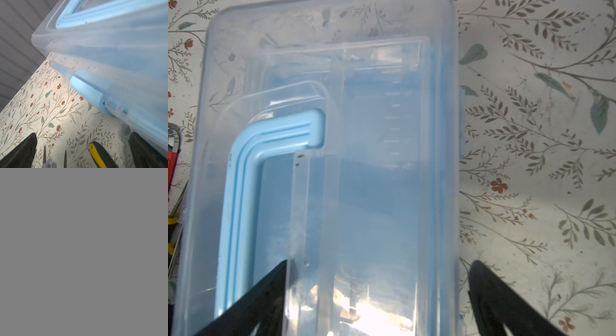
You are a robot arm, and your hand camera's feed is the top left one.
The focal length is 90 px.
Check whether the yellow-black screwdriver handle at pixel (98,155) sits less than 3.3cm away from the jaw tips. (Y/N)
N
